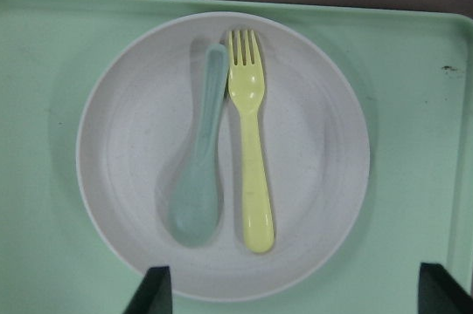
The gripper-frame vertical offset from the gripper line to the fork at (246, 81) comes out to 0.079m up.
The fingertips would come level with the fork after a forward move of 0.135m.
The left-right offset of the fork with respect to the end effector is 0.025m left.
